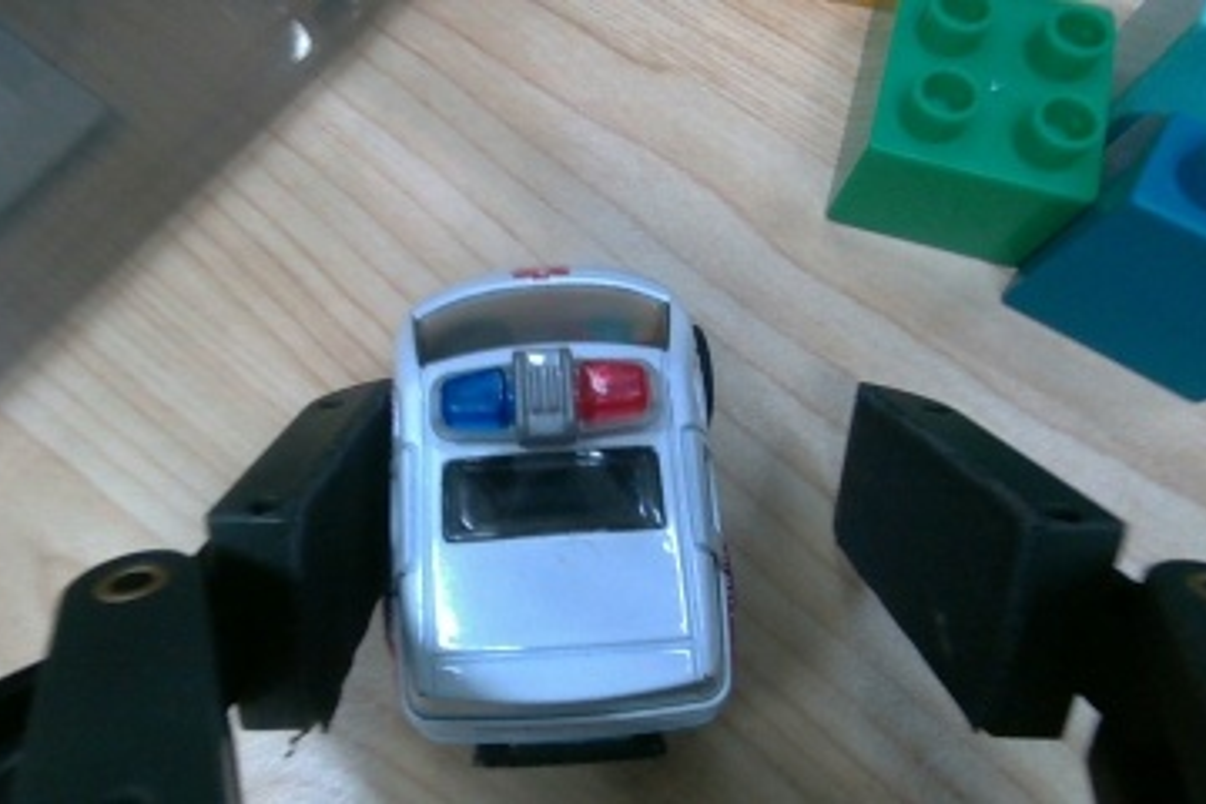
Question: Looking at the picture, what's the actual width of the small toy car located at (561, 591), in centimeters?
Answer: 3.4 centimeters.

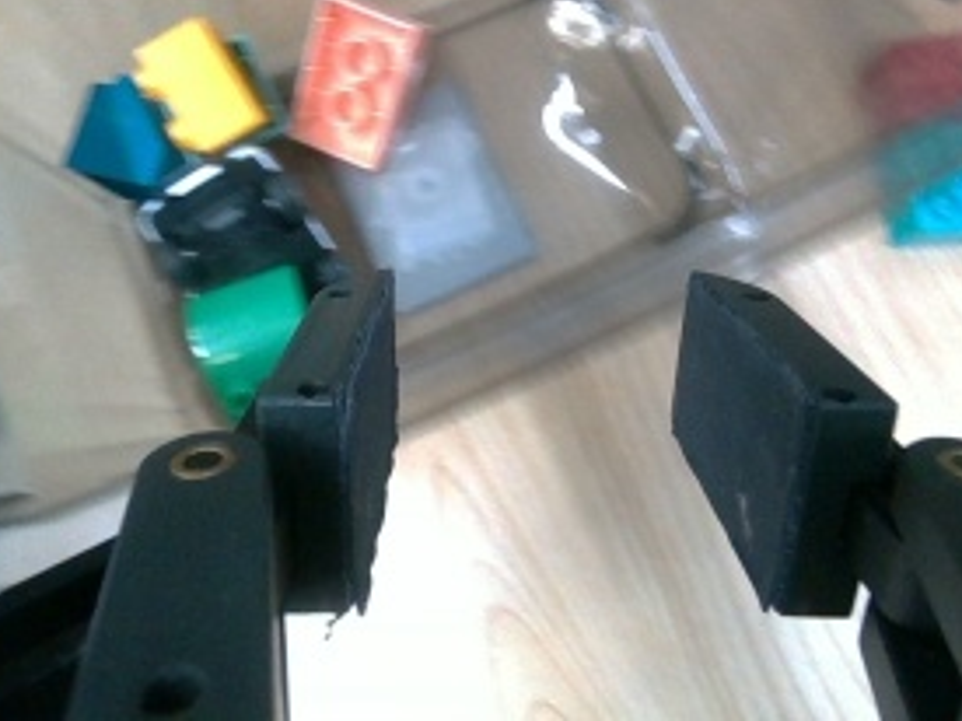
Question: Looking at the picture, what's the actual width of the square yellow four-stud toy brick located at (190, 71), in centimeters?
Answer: 2.3 centimeters.

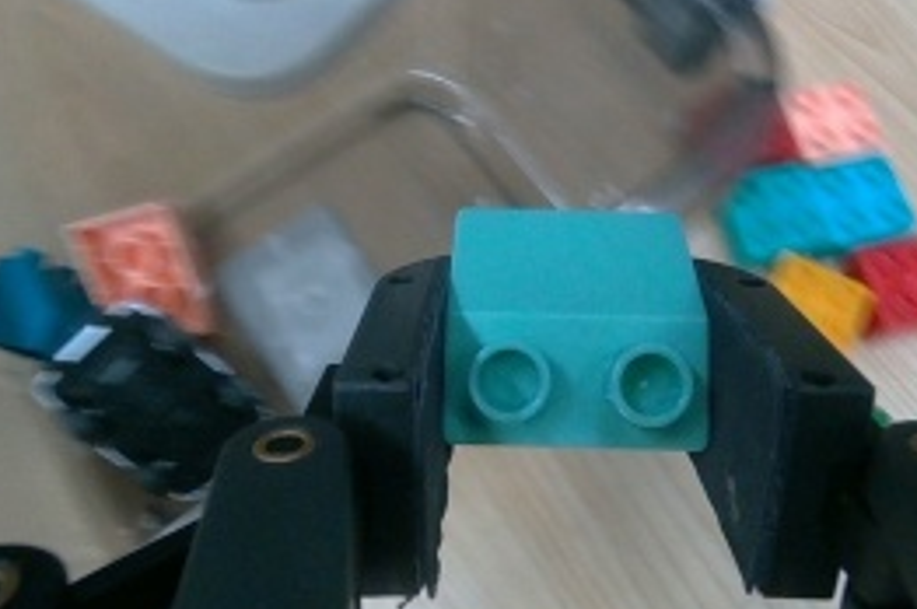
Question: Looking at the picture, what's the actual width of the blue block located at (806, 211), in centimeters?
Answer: 3.4 centimeters.

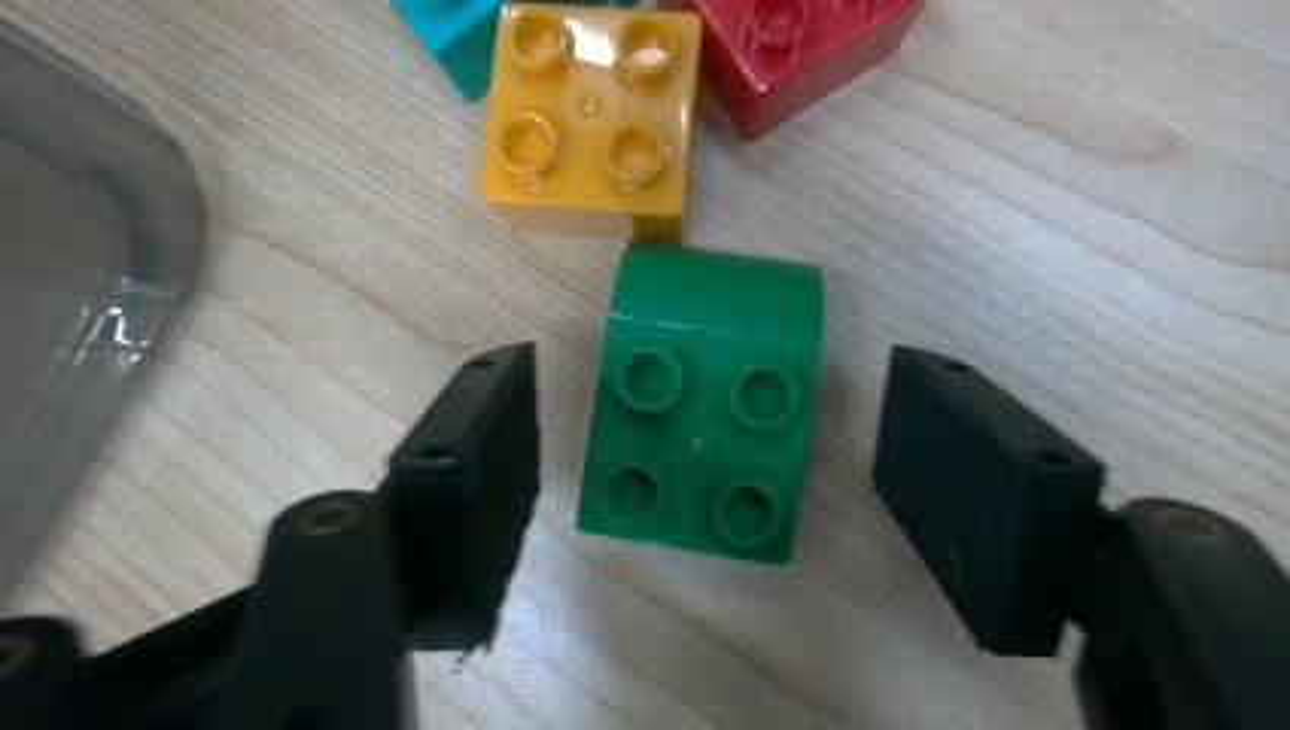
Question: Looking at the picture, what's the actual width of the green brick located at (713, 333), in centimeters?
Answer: 3.1 centimeters.

